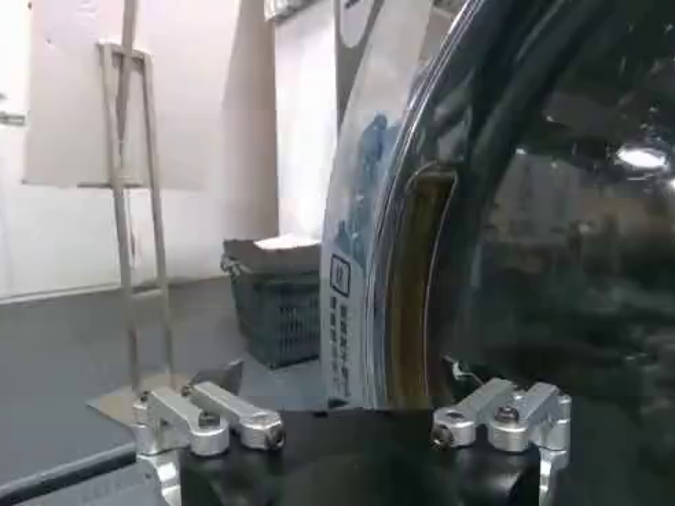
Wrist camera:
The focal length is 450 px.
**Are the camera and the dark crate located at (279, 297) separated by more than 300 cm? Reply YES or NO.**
NO

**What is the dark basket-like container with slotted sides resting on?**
It is resting on the floor.

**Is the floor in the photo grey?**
Yes, it is grey.

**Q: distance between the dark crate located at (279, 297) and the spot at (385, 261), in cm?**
138.3 cm

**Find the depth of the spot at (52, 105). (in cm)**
110.3 cm

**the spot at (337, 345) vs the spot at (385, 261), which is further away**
the spot at (337, 345)

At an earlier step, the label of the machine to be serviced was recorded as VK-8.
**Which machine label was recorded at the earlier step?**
The recorded label was VK-8.

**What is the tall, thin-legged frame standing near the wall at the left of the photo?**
It appears to be a metal stand resembling an easel.

